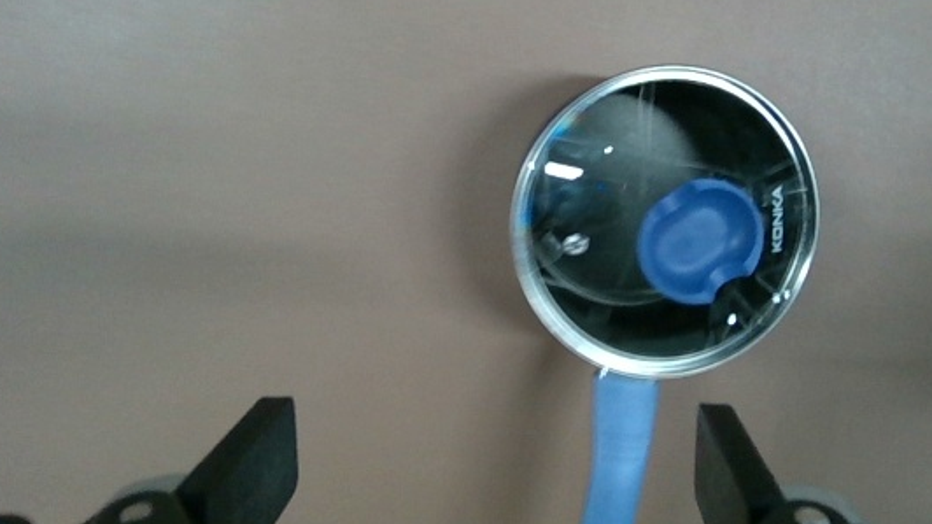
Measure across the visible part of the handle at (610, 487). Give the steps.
Real span ~ 3.0 cm
Endpoints: (589, 485), (641, 492)
Apparent span = sqrt((641 - 589)**2 + (492 - 485)**2) = 52 px
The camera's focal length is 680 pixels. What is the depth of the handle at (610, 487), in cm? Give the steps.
Distance from the camera = focal length * real span / apparent span = 680 * 3.0 / 52 = 39.2 cm
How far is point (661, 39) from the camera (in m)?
0.444
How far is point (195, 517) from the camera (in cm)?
11.3
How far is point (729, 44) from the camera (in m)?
0.450
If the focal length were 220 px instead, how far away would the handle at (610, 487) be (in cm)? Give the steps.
Distance from the camera = focal length * real span / apparent span = 220 * 3.0 / 52 = 12.7 cm
